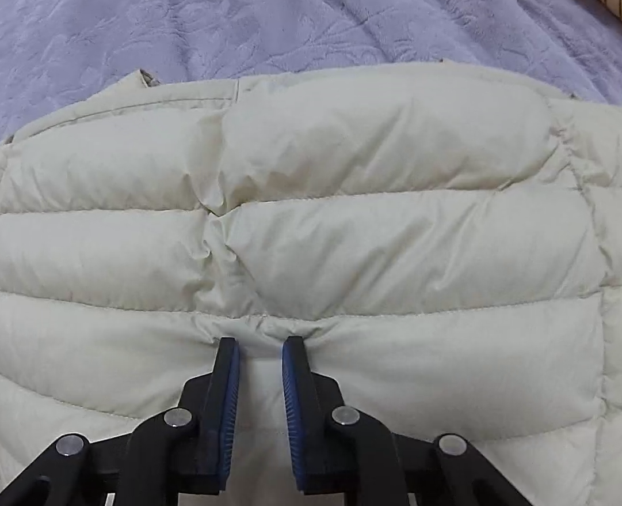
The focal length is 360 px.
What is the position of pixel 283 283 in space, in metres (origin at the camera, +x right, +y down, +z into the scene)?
(-0.008, 0.009, 0.107)

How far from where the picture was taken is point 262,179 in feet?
0.36

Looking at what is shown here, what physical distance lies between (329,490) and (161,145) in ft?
0.39

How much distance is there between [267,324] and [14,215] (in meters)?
0.13

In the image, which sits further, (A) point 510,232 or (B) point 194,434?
(A) point 510,232

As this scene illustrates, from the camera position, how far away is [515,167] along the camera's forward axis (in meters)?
0.11

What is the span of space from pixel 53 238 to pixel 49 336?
0.04 m

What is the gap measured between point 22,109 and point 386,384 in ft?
1.06

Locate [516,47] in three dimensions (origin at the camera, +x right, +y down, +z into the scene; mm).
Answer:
(140, -131, 174)

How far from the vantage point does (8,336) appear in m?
0.11

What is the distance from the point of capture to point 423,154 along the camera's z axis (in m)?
0.11

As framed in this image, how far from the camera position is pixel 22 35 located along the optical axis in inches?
9.32

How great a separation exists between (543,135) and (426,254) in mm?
69

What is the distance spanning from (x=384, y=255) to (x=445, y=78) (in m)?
0.07

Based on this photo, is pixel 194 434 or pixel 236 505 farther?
pixel 236 505

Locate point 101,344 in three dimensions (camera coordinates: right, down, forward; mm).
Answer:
(-73, 33, 107)

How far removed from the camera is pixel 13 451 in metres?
0.10

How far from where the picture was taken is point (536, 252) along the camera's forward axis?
0.10 m

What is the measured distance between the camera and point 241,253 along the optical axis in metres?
0.11

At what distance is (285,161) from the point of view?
0.355 ft
